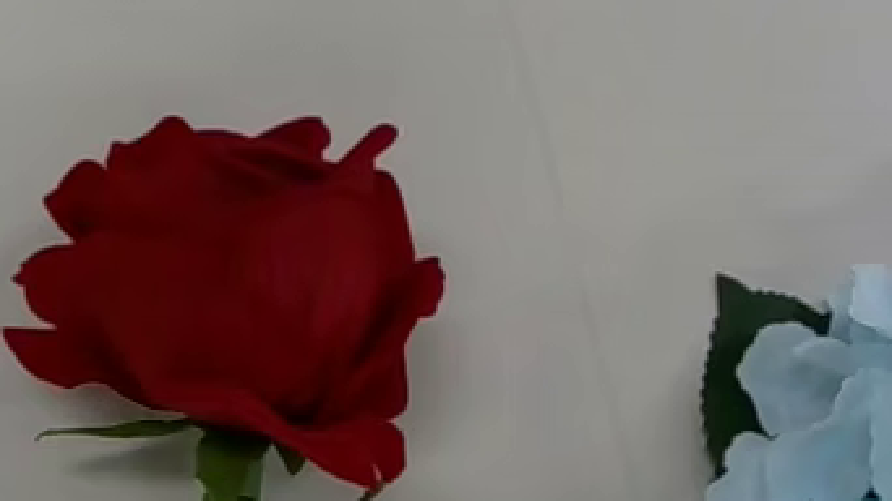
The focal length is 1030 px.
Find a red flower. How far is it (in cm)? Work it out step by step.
Pixel: (282, 290)
Edge pixels: (49, 197), (417, 320)
Size in pixels = sqrt((417 - 49)**2 + (320 - 197)**2) = 388 px
True size ~ 8.2 cm
Depth = focal length * true size / size in pixels = 1030 * 8.2 / 388 = 21.8 cm
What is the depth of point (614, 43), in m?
0.299
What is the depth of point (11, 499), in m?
0.230
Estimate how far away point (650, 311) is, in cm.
28.4
